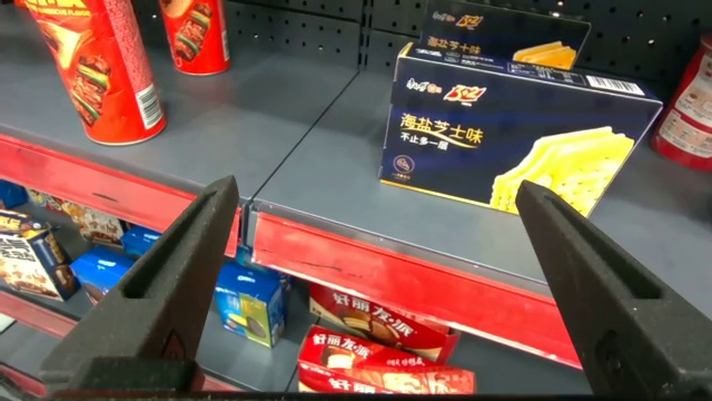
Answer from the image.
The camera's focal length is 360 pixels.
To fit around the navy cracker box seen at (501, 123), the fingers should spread 4 inches.
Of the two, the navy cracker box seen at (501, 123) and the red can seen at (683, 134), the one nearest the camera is the navy cracker box.
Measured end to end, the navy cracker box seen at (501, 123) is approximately 7 inches.
